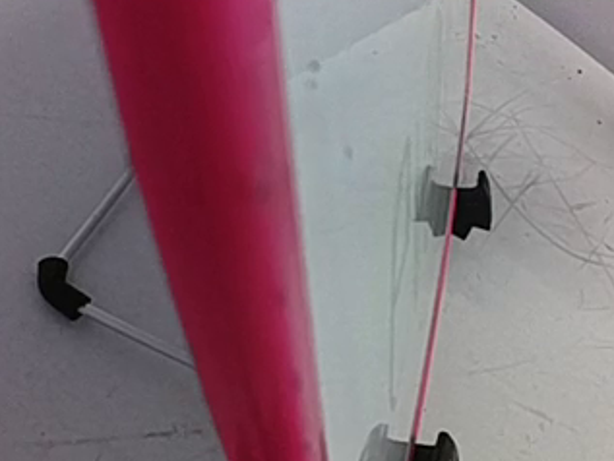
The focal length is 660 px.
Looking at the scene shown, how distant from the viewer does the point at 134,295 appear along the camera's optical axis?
0.248 m

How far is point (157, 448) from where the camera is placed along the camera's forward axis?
213 mm

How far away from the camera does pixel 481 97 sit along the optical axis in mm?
468

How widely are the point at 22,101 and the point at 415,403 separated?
22.1 centimetres

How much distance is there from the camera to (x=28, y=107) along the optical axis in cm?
28.4

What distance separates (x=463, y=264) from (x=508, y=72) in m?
0.248

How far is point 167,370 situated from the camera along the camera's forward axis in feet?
0.769

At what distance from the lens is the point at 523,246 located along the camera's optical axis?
1.225 feet

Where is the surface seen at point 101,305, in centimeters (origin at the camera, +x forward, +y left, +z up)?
(23.9, 7.7, -2.8)

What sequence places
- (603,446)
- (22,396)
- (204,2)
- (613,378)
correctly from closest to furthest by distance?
(204,2) < (22,396) < (603,446) < (613,378)

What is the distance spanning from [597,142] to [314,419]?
1.718 ft

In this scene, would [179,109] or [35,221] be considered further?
[35,221]

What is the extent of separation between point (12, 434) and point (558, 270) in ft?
1.008

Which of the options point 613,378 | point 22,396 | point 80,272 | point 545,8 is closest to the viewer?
point 22,396

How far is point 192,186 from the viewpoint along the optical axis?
4.1 centimetres

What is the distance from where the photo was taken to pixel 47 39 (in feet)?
1.045

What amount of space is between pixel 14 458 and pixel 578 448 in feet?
0.813

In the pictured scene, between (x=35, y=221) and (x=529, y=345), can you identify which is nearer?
(x=35, y=221)

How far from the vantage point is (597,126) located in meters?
0.532

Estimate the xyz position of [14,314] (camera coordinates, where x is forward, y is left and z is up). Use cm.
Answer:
(22.1, 10.6, -3.1)

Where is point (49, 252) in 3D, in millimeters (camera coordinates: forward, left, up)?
(243, 100, -9)

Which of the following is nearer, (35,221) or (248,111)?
(248,111)

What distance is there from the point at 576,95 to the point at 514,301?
0.299m
